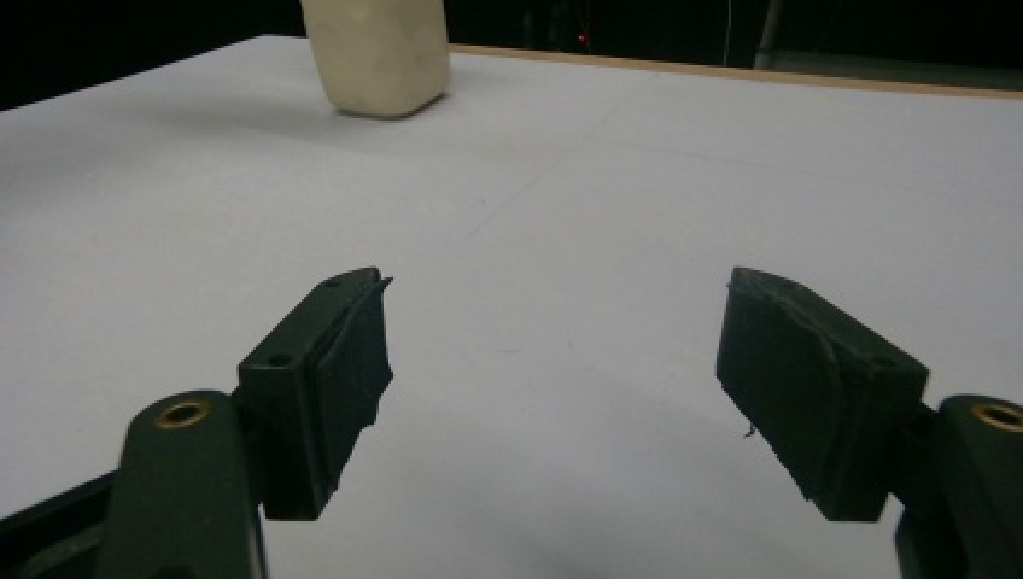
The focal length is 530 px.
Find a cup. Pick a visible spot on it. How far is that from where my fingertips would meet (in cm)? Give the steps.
Where the fingertips would meet: at (552, 320), depth ≈ 11.2 cm
Cup: at (377, 51), depth ≈ 34.8 cm
Ahead = object depth − fingertip depth = 34.8 − 11.2 = 23.6 cm
Right of the fingertips ≈ -9.8 cm
Down from the fingertips ≈ -16.5 cm
Total distance = √(ahead² + right² + down²) = √(23.6² + (-9.8)² + (-16.5)²) = 30.4 cm
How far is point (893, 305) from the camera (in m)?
0.19
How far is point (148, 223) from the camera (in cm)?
28.5
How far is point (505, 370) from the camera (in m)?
0.18
